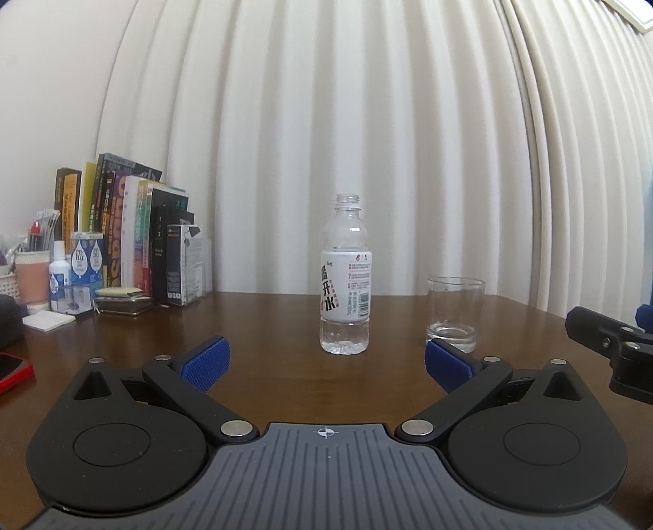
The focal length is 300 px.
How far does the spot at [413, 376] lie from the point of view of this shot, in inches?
11.2 in
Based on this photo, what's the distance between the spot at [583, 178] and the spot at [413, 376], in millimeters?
803 mm
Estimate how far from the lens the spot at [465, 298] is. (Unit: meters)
0.314 m
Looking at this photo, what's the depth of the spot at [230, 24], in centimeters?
61.0 cm
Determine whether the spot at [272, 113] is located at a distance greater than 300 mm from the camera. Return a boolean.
True
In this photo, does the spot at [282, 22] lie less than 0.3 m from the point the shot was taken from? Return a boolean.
False
